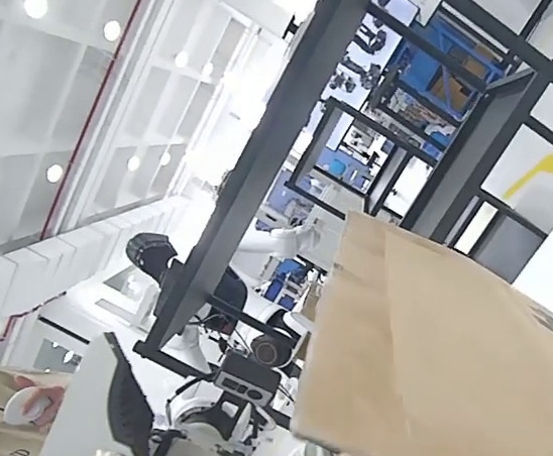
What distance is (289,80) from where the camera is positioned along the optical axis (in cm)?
84.4

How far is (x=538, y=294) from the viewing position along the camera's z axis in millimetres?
564

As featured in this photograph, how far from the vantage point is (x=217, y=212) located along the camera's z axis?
0.895m

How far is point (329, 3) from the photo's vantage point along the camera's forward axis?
0.814m

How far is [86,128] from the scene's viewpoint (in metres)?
6.285

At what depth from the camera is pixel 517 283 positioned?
2.084ft

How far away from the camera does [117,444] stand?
0.294 ft

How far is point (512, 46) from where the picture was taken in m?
0.725

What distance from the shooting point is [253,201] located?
106.2cm
